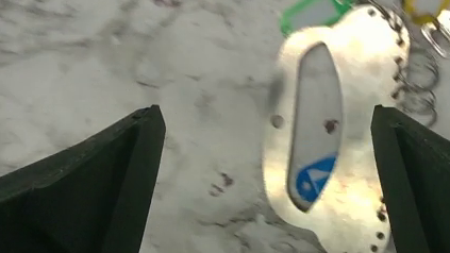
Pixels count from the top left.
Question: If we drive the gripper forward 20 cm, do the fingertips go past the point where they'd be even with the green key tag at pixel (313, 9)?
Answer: yes

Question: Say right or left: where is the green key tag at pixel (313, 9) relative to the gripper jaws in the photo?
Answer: right

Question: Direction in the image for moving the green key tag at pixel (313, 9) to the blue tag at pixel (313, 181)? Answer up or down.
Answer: down

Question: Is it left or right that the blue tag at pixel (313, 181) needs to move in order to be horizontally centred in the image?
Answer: left

